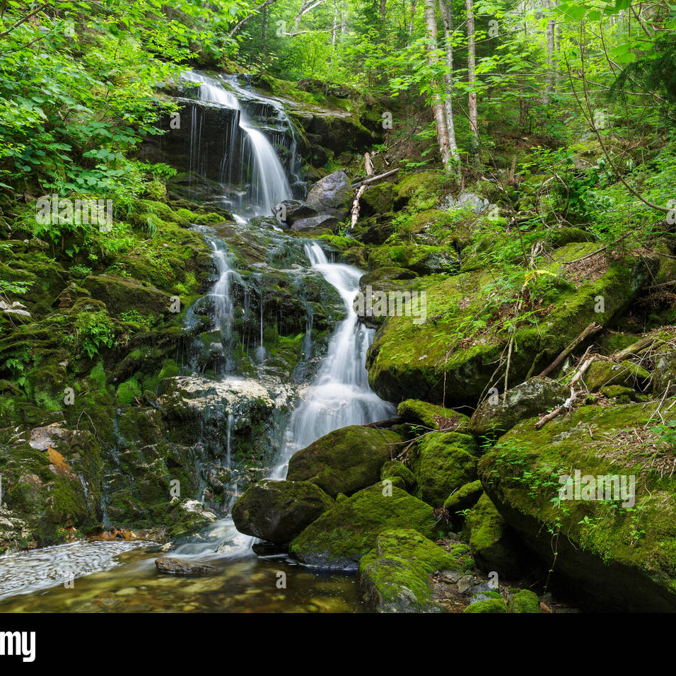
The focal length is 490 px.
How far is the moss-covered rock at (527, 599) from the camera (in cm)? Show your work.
Edge pixels: (508, 602), (540, 601)
True span ≈ 26.9 cm
Span in pixels = √((540 − 508)² + (602 − 601)²) = 32 px
Depth = focal length × true span / span in pixels = 490 × 26.9 / 32 = 411.9 cm
